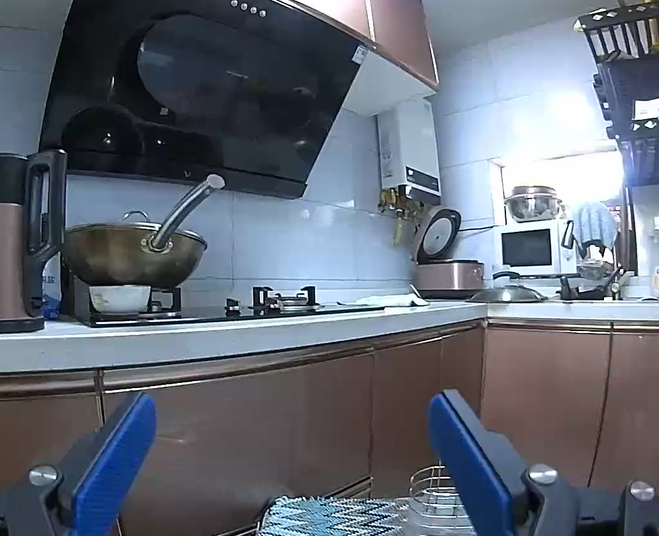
Check whether the distance from the camera to the kettle at [4, 245] is below 90cm. Answer yes or no.
Answer: Yes
If I'm looking through this camera, how far away is the wok at [135, 255]?
Answer: 65.1cm
which one closer to camera, the point at [376, 193] or the zigzag cloth at [331, 527]?
Answer: The zigzag cloth at [331, 527]
So how far away from us is the white counter at [171, 335] in this picture?
Answer: 52.2cm
How far does the point at [8, 147] lie from the point of view of this shot?
Answer: 75.8cm
Between the point at [580, 244] and the point at [183, 25], which is at greater depth?
Answer: The point at [580, 244]
Tell me the distance from the viewpoint to the point at [88, 43].
Answer: 67.0cm
What's the length of the vector from the kettle at [4, 245] to the zigzag cloth at [331, 527]?
Answer: 66.5cm
